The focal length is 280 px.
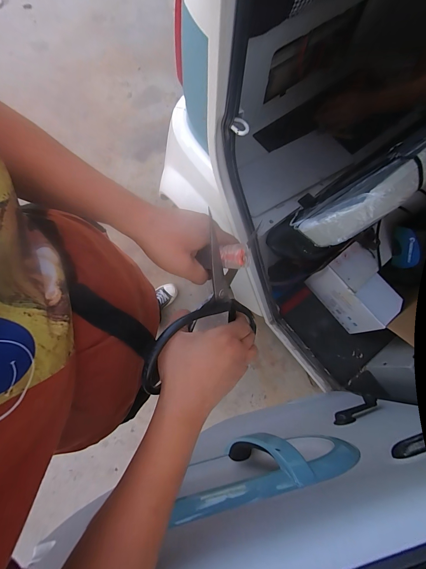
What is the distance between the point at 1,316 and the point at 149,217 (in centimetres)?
16.7

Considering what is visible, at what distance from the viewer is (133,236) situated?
300 mm

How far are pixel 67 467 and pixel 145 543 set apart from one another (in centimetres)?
130.9

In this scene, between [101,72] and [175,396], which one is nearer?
[175,396]

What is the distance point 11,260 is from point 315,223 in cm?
58.5

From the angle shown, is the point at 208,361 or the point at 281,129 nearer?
the point at 208,361

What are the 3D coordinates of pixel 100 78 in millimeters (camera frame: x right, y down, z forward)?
(-786, -1440, 1934)

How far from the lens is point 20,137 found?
276 mm

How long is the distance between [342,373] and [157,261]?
3.253ft

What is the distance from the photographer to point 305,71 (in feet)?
3.312

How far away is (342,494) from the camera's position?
0.345 metres

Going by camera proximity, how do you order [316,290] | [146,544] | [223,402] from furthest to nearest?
[223,402], [316,290], [146,544]

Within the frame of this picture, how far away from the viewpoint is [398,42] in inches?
34.63

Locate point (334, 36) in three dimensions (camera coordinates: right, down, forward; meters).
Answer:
(0.412, -0.842, 0.940)

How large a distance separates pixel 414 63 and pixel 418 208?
0.454 metres

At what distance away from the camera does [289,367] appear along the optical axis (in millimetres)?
1333

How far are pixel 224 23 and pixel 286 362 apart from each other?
4.092ft

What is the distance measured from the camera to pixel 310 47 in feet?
3.170

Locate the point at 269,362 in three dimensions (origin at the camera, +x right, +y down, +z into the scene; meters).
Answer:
(0.279, 0.387, 1.368)

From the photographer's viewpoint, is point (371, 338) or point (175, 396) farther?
point (371, 338)

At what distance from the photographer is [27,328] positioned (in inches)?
7.58

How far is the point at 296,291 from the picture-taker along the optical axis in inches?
45.63

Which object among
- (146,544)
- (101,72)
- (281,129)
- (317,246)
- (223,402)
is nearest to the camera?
(146,544)
